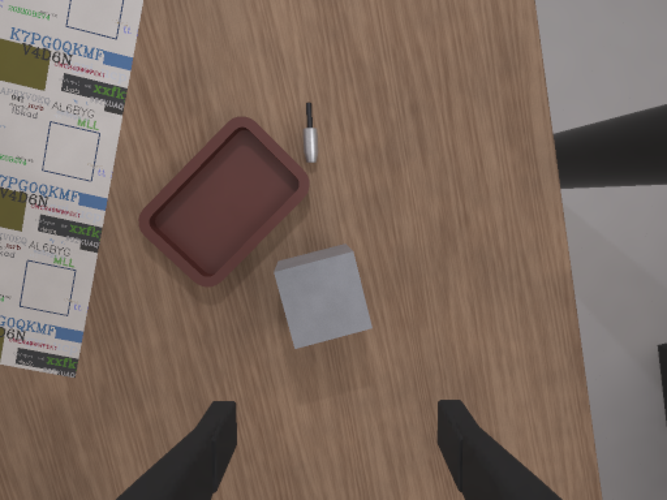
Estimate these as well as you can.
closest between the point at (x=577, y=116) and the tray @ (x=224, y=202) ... The tray @ (x=224, y=202)
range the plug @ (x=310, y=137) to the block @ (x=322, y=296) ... 110 millimeters
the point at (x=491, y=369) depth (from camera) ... 349 millimeters
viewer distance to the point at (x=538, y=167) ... 334 millimeters
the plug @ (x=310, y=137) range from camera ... 310 millimeters
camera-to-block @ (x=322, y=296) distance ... 282 millimeters
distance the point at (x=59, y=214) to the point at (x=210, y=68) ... 145 millimeters
